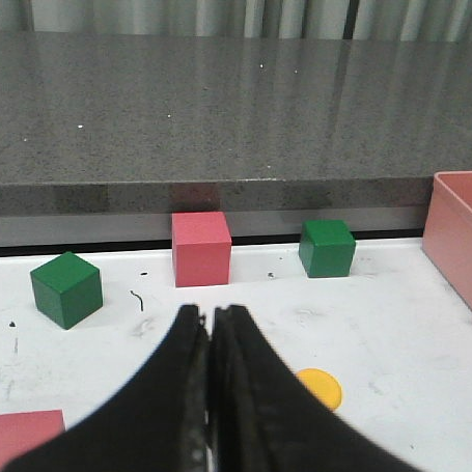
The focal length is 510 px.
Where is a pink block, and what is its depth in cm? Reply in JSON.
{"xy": [200, 233], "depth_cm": 54.7}
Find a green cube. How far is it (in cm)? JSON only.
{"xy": [66, 282], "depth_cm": 48.5}
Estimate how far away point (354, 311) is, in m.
0.55
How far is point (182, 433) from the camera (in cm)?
6.5
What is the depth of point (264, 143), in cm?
66.4
